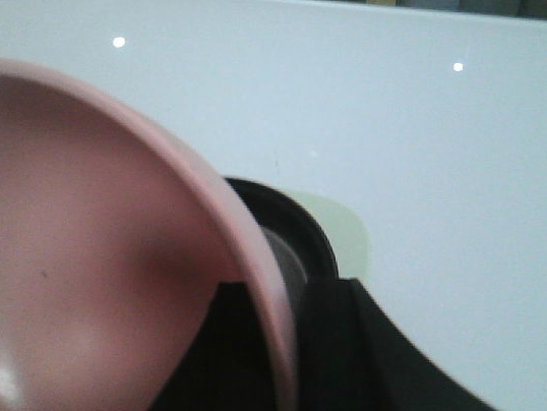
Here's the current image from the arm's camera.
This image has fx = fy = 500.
[INFO] the spot at pixel <294, 83> vs the spot at pixel <519, 236> closest: the spot at pixel <519, 236>
[INFO] range to the spot at pixel <246, 334>: 9.8 cm
[INFO] measured depth of the spot at pixel <353, 91>: 48.3 cm
[INFO] the spot at pixel <248, 329> depth (from camera): 9.9 cm
[INFO] measured distance the spot at pixel <404, 357> to the spot at pixel <353, 91>: 42.6 cm
